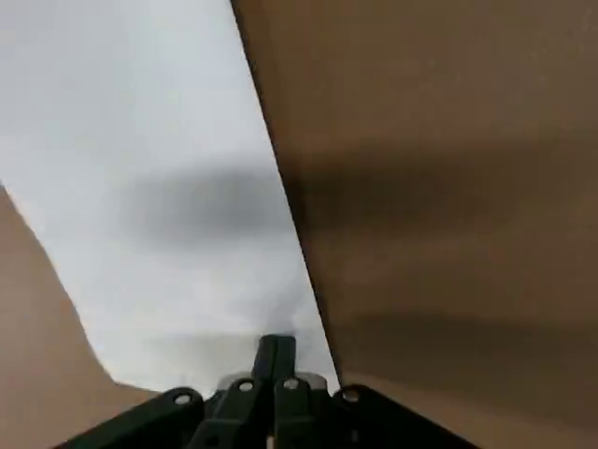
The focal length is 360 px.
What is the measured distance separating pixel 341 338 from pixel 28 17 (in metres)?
0.166

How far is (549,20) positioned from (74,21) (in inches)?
5.69

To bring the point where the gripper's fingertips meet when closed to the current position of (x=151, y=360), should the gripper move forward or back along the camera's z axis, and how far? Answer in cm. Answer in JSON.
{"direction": "forward", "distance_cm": 3.2}

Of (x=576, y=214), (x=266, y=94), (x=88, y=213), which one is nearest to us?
(x=576, y=214)

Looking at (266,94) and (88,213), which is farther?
(88,213)

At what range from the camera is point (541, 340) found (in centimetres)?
11.6

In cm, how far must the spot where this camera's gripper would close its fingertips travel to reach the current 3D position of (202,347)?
4.1

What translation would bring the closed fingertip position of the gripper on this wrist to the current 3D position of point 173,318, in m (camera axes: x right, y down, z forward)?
(-0.051, -0.011, 0.013)

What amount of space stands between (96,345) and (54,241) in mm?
66

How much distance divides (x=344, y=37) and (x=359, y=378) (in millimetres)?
132

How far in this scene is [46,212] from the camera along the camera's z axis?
0.165m

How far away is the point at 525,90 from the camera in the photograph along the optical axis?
0.097 metres

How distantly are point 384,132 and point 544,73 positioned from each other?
44mm

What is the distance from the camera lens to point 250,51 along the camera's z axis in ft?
0.410

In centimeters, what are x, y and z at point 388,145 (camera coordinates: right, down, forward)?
(2.8, -2.6, 11.7)

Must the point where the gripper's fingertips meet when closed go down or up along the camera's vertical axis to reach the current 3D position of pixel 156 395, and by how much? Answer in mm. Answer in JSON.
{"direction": "down", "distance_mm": 39}

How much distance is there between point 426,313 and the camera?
0.433 ft

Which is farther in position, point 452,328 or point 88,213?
point 88,213

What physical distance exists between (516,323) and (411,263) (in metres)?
0.038

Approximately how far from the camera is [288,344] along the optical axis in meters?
0.140

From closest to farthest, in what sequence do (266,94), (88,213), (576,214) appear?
(576,214) → (266,94) → (88,213)

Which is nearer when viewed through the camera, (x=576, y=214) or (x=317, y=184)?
(x=576, y=214)

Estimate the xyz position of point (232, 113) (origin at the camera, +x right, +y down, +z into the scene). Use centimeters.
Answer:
(-2.3, -3.8, 12.1)

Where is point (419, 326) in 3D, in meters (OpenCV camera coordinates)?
(0.044, 0.038, 0.135)

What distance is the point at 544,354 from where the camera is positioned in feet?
0.384

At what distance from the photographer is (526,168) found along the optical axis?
0.103 m

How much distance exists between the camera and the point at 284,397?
10.2cm
